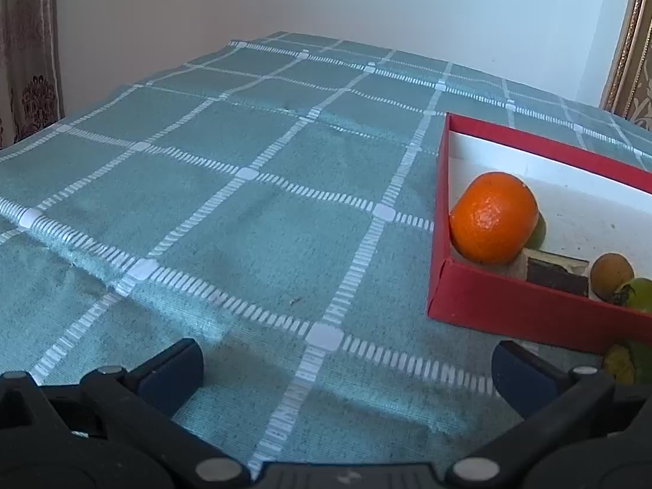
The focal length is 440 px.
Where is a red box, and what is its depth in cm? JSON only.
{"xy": [466, 296], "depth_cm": 17.7}
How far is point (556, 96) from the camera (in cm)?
60.3
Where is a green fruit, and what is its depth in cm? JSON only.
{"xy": [642, 296], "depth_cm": 17.5}
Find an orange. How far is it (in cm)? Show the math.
Pixel: (492, 221)
Edges: (461, 196), (526, 243)
Apparent size = sqrt((526 - 461)**2 + (243 - 196)**2) = 80 px
Actual size ~ 3.5 cm
Depth = focal length * actual size / apparent size = 440 * 3.5 / 80 = 19.2 cm
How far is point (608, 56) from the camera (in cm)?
74.2
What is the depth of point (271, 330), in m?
0.17
